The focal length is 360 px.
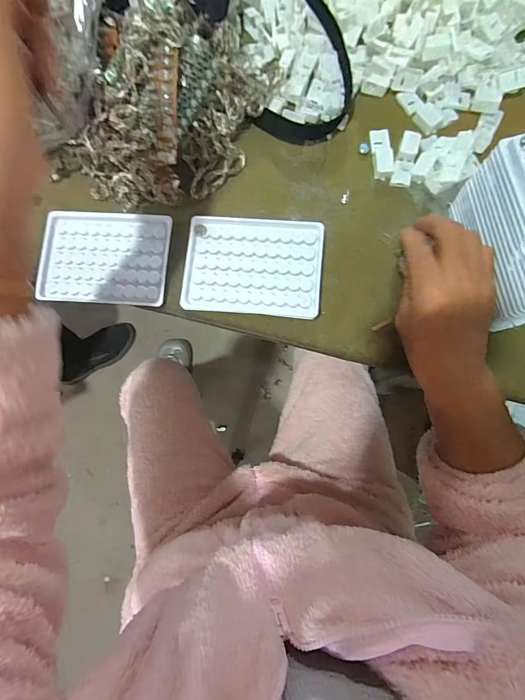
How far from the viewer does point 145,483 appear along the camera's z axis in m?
0.514

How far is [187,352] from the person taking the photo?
1.079 meters

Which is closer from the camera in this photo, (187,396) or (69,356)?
(187,396)

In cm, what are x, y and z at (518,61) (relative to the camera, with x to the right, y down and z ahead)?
(25.5, -28.8, 35.4)

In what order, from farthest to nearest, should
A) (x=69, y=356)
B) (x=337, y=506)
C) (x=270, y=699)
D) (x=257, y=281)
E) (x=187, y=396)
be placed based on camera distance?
(x=69, y=356) > (x=187, y=396) > (x=337, y=506) > (x=257, y=281) > (x=270, y=699)

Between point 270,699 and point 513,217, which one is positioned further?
point 513,217

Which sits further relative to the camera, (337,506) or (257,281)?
(337,506)

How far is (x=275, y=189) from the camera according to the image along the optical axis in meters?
0.365

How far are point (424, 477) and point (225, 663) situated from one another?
24.0cm

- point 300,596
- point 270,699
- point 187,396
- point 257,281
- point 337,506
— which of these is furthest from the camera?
point 187,396

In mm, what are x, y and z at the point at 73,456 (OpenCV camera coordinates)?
(-559, 314, 1052)

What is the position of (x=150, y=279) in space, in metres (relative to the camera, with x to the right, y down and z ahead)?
(-0.112, -0.070, 0.354)

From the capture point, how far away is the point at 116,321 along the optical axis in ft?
3.460

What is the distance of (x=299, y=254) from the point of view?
0.344m

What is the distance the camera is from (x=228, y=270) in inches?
13.61

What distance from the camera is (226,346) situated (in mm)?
1054

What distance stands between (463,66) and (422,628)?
480mm

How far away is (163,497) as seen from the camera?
19.55 inches

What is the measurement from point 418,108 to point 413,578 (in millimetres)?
438

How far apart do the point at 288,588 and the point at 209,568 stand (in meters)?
0.067

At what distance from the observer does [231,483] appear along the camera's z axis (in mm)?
490

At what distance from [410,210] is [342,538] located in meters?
0.327

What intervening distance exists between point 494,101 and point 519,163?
14.9 cm
